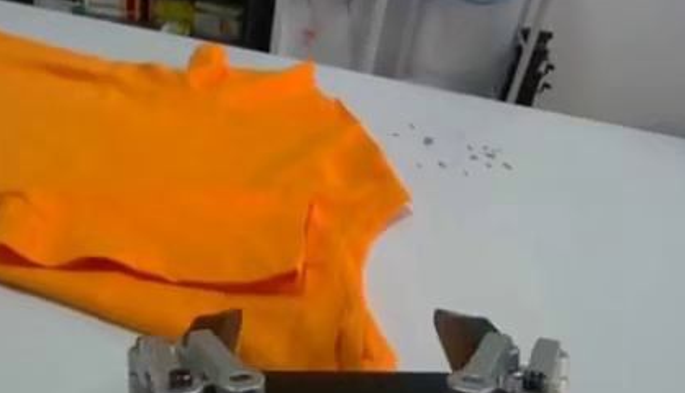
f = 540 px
Prompt: The point at (59, 69) or the point at (68, 264): which one is nearer the camera?
Response: point at (68, 264)

Prompt: Has the point at (249, 244) got more than 200 mm of space between it and the camera? Write 1 for yes and 0 for no.
Response: 1

Prompt: Compute the depth of the point at (199, 20) in camera coordinates. (in millimetres)
Response: 1720

Prompt: What distance separates the point at (513, 20) from the camera, in millimetres?
Response: 1767

Prompt: What's the straight distance from the point at (423, 141) over to the point at (505, 66), in millimetres?
Response: 1494

Prompt: At what distance from the camera does the point at (423, 141) appear, in millimetres?
Response: 477

